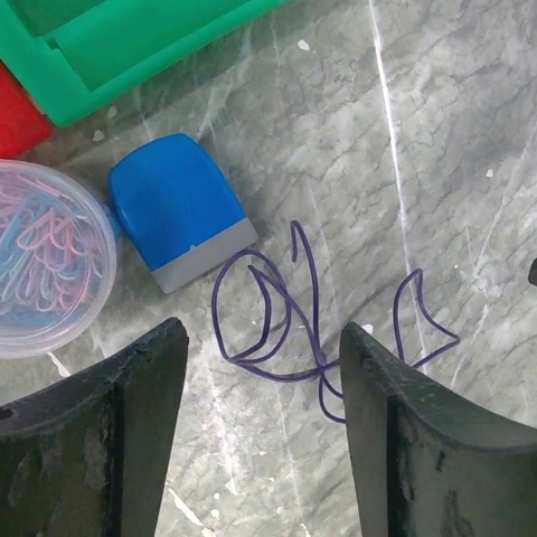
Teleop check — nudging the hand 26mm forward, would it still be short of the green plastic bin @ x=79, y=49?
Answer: yes
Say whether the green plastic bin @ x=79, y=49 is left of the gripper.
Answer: yes
